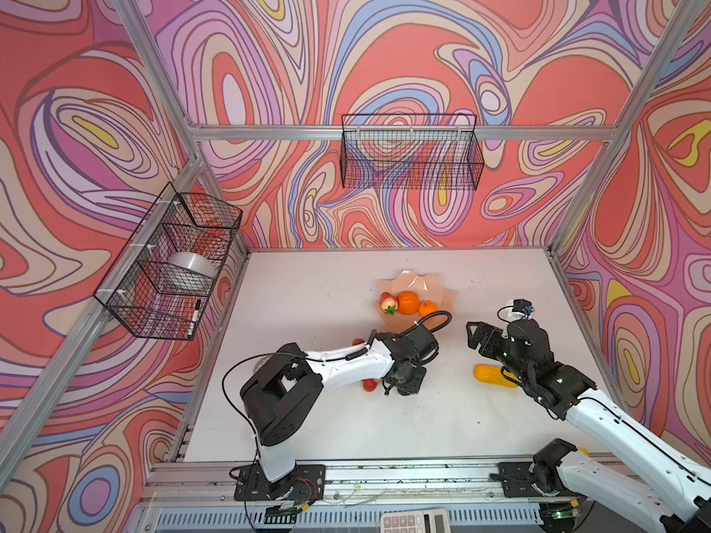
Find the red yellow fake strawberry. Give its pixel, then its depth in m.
(388, 303), 0.987 m
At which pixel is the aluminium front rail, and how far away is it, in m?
(438, 482), 0.759 m
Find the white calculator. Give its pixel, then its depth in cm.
(411, 517), 68.7 cm
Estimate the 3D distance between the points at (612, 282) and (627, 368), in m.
0.247
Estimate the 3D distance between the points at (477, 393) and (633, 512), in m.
0.413
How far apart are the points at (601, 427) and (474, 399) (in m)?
0.409
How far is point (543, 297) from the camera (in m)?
1.091
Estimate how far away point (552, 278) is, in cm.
116.4
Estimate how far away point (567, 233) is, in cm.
120.8
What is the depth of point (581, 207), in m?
1.118
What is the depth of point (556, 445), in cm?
67.8
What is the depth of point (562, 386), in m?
0.557
